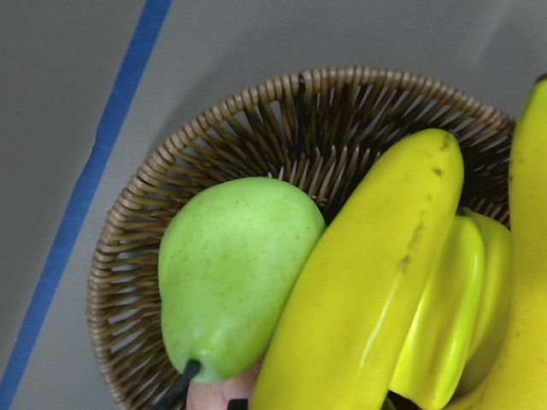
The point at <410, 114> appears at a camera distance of 0.170 m.
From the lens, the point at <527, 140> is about 0.146 m away.
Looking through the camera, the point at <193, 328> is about 0.133 m away.
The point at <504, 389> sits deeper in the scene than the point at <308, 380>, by 0.033 m.
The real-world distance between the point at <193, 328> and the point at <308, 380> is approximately 0.041 m.
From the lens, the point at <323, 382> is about 0.119 m away.
